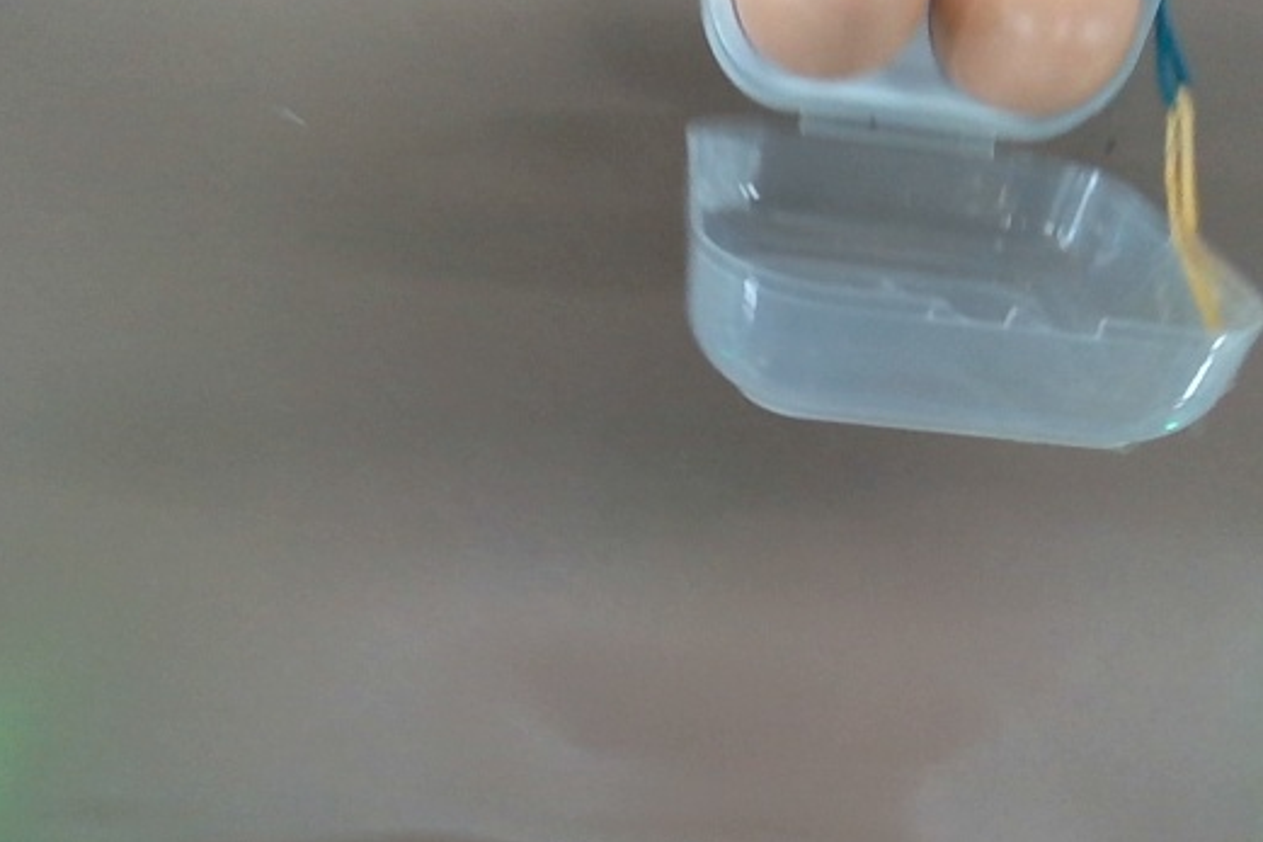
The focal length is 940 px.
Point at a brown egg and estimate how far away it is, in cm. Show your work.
Pixel: (825, 20)
Opposite edges: (740, 20), (922, 20)
Size in pixels = 922 − 740 = 182 px
True size ≈ 4.0 cm
Distance from the camera = focal length × true size / size in pixels = 940 × 4.0 / 182 = 20.7 cm
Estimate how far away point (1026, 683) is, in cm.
41.6
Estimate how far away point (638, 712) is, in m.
0.43
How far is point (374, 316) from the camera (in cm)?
29.3
